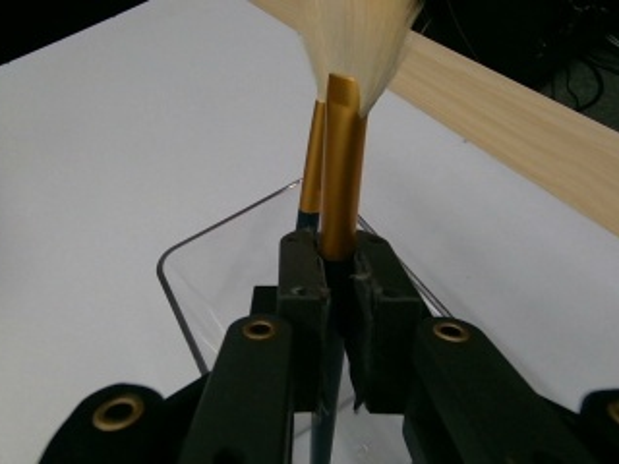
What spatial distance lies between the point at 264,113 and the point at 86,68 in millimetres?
215

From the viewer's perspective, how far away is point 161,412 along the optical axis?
56 mm

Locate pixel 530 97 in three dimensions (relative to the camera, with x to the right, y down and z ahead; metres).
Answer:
(0.173, -0.106, 0.337)

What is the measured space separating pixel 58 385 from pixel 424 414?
0.217 m

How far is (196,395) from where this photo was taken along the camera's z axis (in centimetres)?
6.5

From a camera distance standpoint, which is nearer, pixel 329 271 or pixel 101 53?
pixel 329 271

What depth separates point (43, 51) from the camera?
440 mm

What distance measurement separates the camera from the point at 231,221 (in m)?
0.134

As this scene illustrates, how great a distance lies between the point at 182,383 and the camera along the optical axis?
208 millimetres

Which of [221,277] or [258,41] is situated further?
[258,41]

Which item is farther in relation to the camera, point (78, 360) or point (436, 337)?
point (78, 360)

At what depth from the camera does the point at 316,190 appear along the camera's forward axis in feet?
0.386

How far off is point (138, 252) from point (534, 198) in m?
0.245

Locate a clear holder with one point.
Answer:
[198, 290]

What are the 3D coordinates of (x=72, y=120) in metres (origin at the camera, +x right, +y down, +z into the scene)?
(-0.210, -0.099, 0.360)

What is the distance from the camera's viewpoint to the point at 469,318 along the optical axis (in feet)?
0.705

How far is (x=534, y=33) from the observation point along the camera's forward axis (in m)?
1.192

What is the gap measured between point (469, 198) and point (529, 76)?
1249 millimetres
